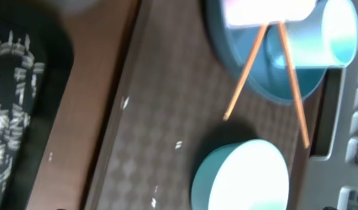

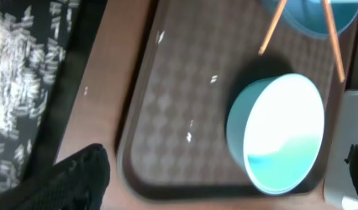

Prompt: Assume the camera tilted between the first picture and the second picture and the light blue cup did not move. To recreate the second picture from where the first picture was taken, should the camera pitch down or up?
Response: down

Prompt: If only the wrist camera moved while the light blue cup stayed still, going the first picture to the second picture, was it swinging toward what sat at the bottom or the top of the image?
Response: the bottom

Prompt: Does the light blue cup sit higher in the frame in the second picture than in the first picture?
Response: yes

